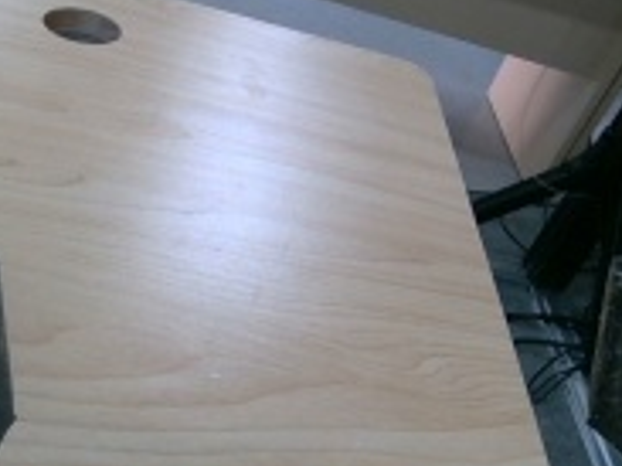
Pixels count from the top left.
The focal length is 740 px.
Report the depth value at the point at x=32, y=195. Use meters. It's 0.321 m away.
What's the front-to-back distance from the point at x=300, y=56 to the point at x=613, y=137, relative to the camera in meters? Close to 0.721 m.
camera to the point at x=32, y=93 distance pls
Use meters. Roughly 0.383 m from the viewpoint.
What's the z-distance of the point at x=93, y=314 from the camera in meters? 0.277 m.
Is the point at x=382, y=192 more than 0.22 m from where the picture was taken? Yes
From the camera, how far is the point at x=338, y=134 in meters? The camera is 0.439 m from the point at x=338, y=134.
